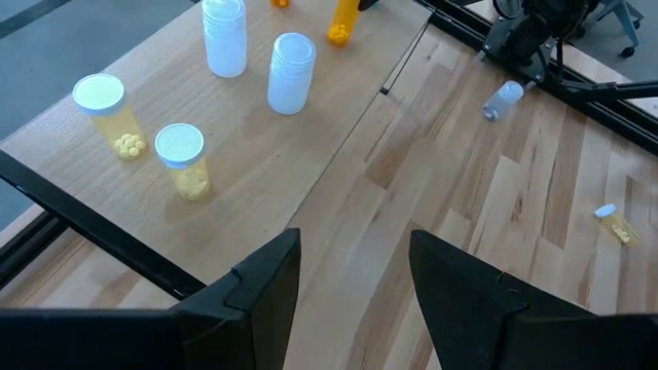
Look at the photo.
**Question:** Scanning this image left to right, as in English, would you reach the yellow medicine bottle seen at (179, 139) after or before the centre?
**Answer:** Before

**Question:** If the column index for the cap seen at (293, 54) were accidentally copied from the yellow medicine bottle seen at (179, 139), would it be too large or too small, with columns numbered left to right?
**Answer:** Too small

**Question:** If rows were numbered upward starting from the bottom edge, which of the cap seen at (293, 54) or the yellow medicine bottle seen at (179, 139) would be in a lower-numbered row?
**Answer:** The yellow medicine bottle

